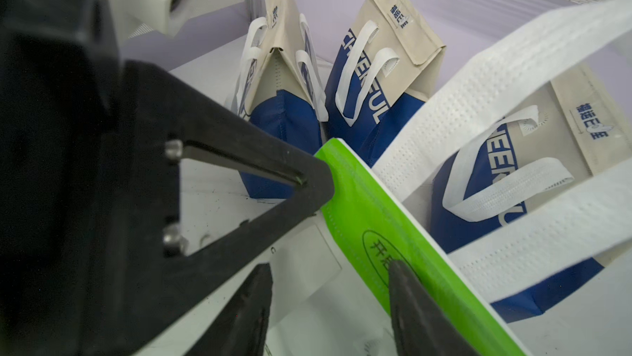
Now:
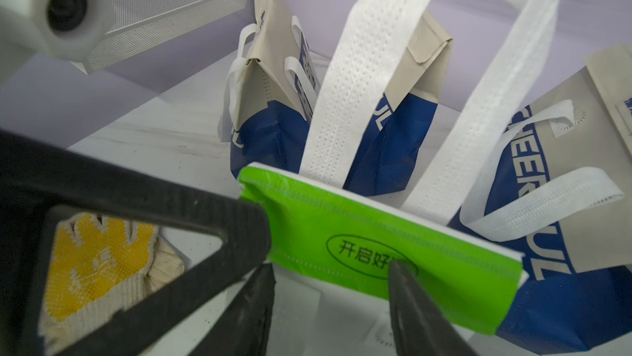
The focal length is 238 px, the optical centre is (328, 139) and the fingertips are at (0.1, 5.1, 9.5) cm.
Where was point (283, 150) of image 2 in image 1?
[285, 138]
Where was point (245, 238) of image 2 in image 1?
[320, 182]
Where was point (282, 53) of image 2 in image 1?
[294, 46]
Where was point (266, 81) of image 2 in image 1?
[278, 71]
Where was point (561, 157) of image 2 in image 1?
[527, 151]
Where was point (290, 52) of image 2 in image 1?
[299, 46]
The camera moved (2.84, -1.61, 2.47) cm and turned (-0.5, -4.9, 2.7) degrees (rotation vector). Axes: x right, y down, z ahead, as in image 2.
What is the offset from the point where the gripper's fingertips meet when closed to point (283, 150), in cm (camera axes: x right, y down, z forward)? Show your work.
Match in image 1: (285, 138)
Lens distortion: small
Without the rotation = (285, 138) rotated by (0.5, 4.9, -2.7) degrees = (306, 137)
Disparity in x = 306 - 283 = 23 px
Pixels from centre = 306 - 328 = -22 px
Depth = (focal length * move right - pixels from centre * move ahead) / disparity = (238 * 2.84 - (-22) * 2.47) / 23 = (675.92 - (-54.34)) / 23 = 730.26 / 23 = 31.8 cm
Right of the camera = (x - centre x) * depth / focal length = (283 - 328) * 31.8 / 238 = -6.0 cm
Down from the camera = (y - centre y) * depth / focal length = (150 - 139) * 31.8 / 238 = 1.5 cm
From the fingertips = (right, down, depth) - fingertips = (-6.0, 1.5, 31.8) - (0.1, 5.1, 9.5) = (-6.1, -3.6, 22.3) cm
Between the fingers? no
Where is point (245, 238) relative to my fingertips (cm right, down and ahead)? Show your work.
Match in image 1: (320, 182)
Lens distortion: small
Without the rotation = (320, 182) rotated by (0.5, 4.9, -2.7) degrees = (342, 180)
Disparity in x = 342 - 245 = 97 px
Pixels from centre = 342 - 328 = 14 px
Depth = (focal length * move right - pixels from centre * move ahead) / disparity = (238 * 2.84 - 14 * 2.47) / 97 = (675.92 - 34.58) / 97 = 641.34 / 97 = 6.6 cm
Right of the camera = (x - centre x) * depth / focal length = (245 - 328) * 6.6 / 238 = -2.3 cm
Down from the camera = (y - centre y) * depth / focal length = (238 - 139) * 6.6 / 238 = 2.7 cm
From the fingertips = (right, down, depth) - fingertips = (-2.3, 2.7, 6.6) - (0.1, 5.1, 9.5) = (-2.4, -2.4, -2.9) cm
Between the fingers? no
